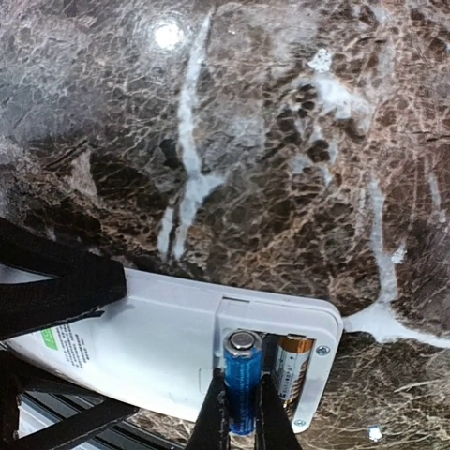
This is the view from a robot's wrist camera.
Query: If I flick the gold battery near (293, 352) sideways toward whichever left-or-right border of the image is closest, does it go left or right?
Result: Right.
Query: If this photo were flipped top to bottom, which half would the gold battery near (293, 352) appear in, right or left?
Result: Right.
